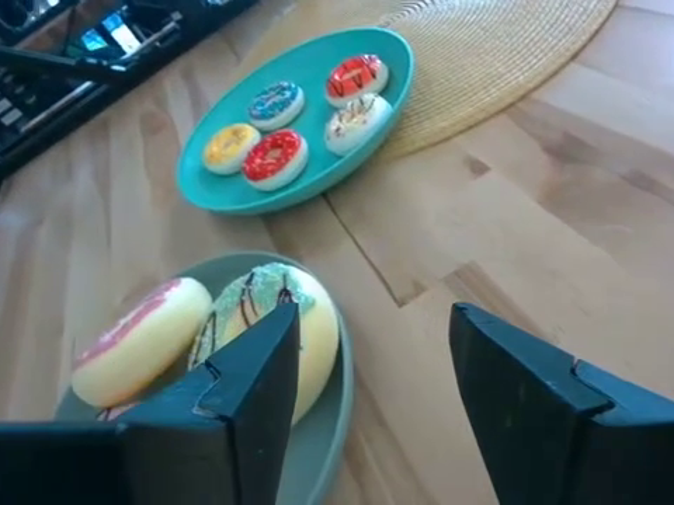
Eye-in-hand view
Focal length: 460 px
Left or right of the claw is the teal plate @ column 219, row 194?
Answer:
left
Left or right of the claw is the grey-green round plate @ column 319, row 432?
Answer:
left
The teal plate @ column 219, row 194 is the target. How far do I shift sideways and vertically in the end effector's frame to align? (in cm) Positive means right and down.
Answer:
[-10.4, 2.6]
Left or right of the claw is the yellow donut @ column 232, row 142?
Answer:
left
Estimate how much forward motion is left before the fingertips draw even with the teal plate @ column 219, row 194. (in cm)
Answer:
25.0
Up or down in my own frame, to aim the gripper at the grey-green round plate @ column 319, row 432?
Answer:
down
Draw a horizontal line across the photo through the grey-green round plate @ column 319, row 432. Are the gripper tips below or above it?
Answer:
above
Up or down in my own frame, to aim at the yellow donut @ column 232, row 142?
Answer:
up
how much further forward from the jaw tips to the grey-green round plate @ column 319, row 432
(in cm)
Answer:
6.5
